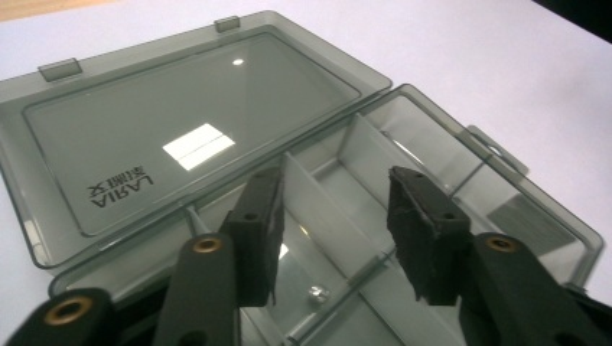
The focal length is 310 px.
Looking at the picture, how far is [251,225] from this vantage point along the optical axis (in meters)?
0.07

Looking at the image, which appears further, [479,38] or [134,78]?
[479,38]

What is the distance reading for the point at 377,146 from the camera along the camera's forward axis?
16.7 cm

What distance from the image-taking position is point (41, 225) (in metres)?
0.14

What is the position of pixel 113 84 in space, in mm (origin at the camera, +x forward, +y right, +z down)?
(195, -121, -56)

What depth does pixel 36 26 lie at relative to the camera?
0.713 ft

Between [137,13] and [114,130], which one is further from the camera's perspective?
[137,13]

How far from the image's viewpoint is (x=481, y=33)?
1.082ft

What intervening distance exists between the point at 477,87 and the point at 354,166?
165 mm

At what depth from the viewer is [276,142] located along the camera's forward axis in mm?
196

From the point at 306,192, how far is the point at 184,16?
20.0 centimetres

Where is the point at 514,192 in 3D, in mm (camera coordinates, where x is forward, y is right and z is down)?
(171, 115, 11)

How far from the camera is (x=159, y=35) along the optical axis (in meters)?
0.23

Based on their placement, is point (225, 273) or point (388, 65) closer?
point (225, 273)

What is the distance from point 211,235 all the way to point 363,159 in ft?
0.40

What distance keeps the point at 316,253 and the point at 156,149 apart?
0.352 feet

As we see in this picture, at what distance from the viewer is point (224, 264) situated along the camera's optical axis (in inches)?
2.48
